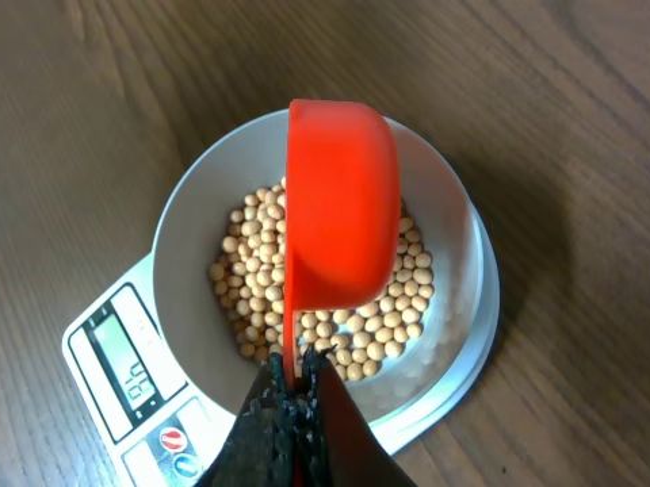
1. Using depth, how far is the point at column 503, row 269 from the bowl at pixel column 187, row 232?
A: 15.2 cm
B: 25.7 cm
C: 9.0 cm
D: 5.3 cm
A
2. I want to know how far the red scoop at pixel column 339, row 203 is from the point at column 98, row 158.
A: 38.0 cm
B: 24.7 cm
B
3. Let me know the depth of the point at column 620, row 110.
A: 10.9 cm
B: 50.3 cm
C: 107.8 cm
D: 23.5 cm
D
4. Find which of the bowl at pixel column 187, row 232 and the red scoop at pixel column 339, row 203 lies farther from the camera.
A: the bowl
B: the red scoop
A
